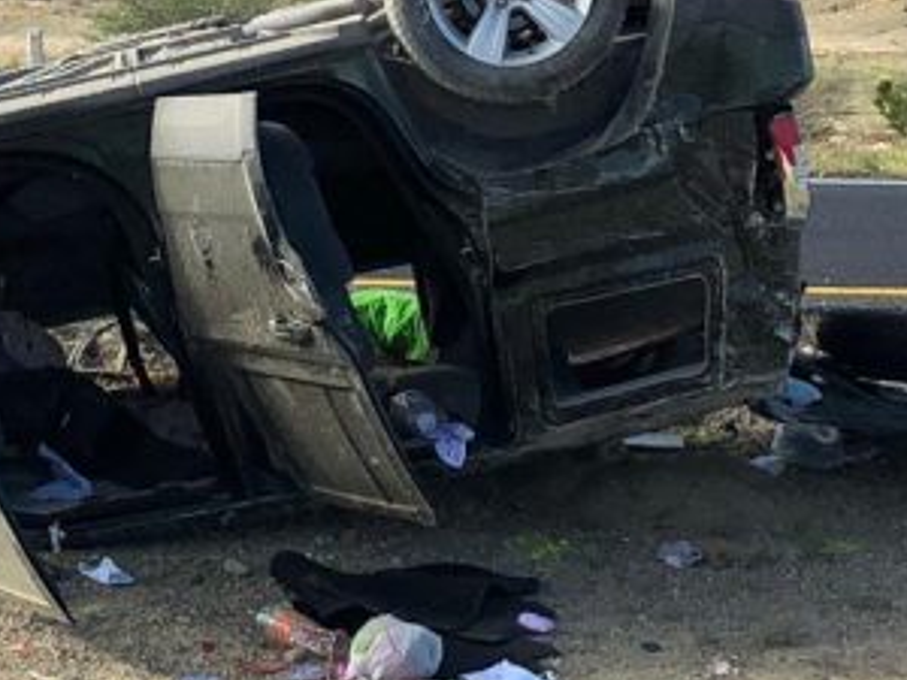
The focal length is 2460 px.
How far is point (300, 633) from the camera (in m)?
6.766
